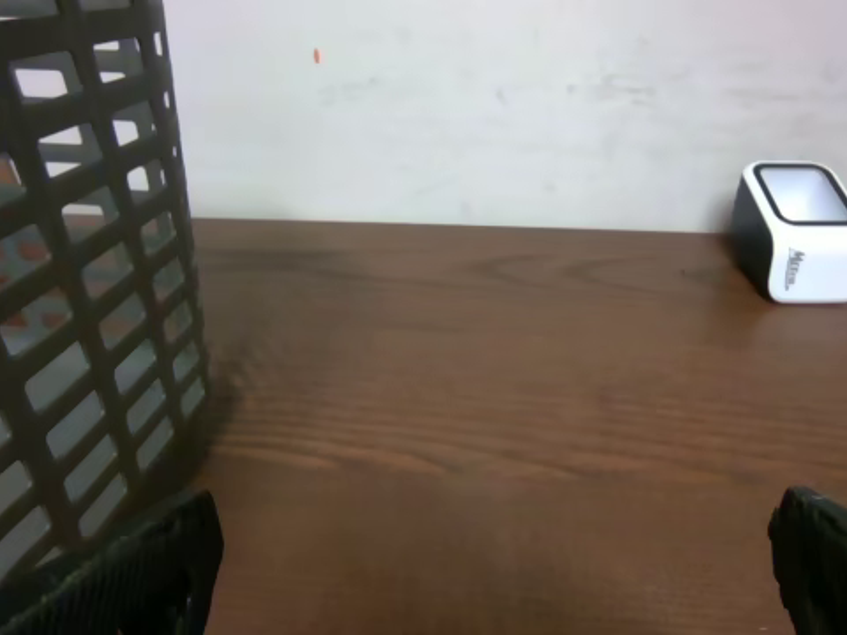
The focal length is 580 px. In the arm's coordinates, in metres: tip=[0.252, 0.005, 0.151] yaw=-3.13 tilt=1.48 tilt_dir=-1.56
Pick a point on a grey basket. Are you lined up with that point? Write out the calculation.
Grey basket: at (34, 288)
Going straight down, the gripper lands: below the image
Error right in the image ≈ -0.150 m
Error up in the image ≈ 0.100 m
Image right, in the arm's axes = (cos(yaw), sin(yaw)) = (cos(-3.13), sin(-3.13)) = (-1.000, -0.012)
Image up, in the arm's axes = (-sin(yaw), cos(yaw)) = (0.012, -1.000)
Move = error right × image right + error up × image up = -0.150 × (-1.000, -0.012) + 0.100 × (0.012, -1.000) = (0.151, -0.098) m
Goal = tip + move = (0.252, 0.005) + (0.151, -0.098) = (0.403, -0.093) m
Length of the move = √(0.151² + (-0.098)²) = 0.180 m
Lined up (within 0.02 m)? 0.180 ≥ 0.02, so no
